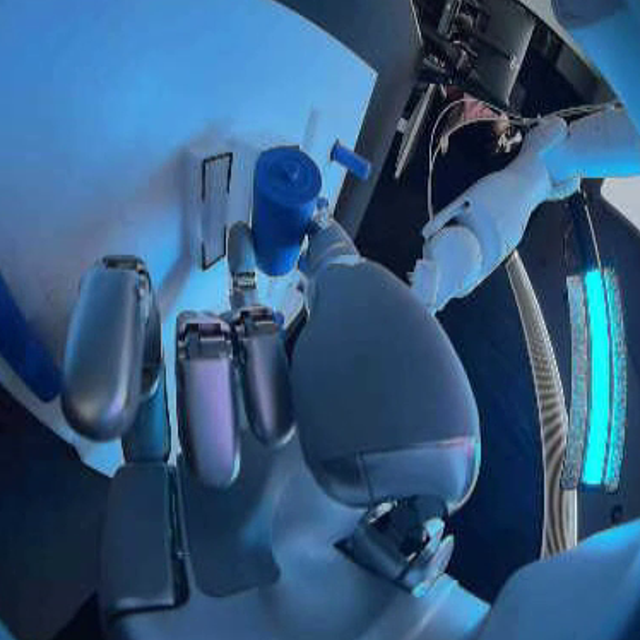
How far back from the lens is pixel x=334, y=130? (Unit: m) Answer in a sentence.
Relative to the camera, pixel x=334, y=130 sits at a depth of 0.203 m.
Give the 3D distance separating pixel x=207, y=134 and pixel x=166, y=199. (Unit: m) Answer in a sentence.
Pixel x=207, y=134 and pixel x=166, y=199 are 0.033 m apart.
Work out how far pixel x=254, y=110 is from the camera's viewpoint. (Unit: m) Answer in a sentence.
From where the picture was taken, pixel x=254, y=110 is about 0.104 m away.
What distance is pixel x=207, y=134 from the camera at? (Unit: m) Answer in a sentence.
The distance between the camera and pixel x=207, y=134 comes out to 0.087 m.
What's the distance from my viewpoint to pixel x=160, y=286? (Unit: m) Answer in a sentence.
The distance between the lens and pixel x=160, y=286 is 0.109 m.
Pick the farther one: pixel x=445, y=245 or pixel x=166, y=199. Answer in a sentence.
Measured from the camera, the farther of pixel x=445, y=245 and pixel x=166, y=199 is pixel x=445, y=245.
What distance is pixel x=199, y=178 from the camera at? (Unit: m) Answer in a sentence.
Pixel x=199, y=178 sits 0.088 m from the camera.
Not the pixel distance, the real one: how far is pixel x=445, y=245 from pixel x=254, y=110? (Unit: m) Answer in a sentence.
Measured point to point, pixel x=445, y=245 and pixel x=254, y=110 are 0.296 m apart.
